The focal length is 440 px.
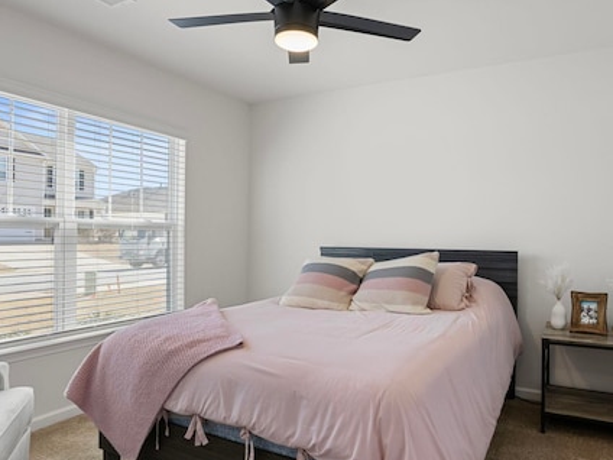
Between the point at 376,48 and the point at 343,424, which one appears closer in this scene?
the point at 343,424

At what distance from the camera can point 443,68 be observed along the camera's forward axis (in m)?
3.39

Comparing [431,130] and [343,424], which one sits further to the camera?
[431,130]

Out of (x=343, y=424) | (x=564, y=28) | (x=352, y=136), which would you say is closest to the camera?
(x=343, y=424)

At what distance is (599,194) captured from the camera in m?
2.87

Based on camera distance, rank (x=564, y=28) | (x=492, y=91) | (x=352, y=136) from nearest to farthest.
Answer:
(x=564, y=28) → (x=492, y=91) → (x=352, y=136)

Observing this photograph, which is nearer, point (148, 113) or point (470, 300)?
point (470, 300)

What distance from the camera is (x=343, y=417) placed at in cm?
139

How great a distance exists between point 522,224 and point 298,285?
1.71m

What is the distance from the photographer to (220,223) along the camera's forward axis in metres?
4.19

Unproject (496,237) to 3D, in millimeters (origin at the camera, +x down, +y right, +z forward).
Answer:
(61, 1451, 3218)

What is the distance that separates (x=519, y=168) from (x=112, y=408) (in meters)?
2.97

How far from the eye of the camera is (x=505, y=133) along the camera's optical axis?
3210 millimetres

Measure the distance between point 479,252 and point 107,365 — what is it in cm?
250

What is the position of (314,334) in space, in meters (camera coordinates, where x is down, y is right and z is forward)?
(0.50, 0.04, 2.08)

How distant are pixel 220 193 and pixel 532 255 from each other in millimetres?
2740

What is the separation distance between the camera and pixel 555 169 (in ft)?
9.92

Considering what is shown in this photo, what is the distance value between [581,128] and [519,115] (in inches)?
17.1

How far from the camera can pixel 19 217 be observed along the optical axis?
2840 millimetres

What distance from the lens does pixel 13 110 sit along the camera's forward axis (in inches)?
111

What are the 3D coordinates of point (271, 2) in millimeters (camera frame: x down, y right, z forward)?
(-1010, -149, 1991)

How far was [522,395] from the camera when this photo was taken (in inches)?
122

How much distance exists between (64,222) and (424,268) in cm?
239
